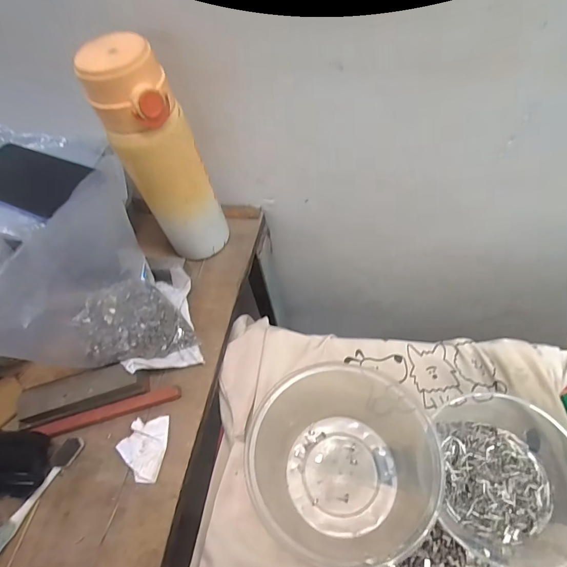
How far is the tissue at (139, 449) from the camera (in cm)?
34.1
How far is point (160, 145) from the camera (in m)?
0.347
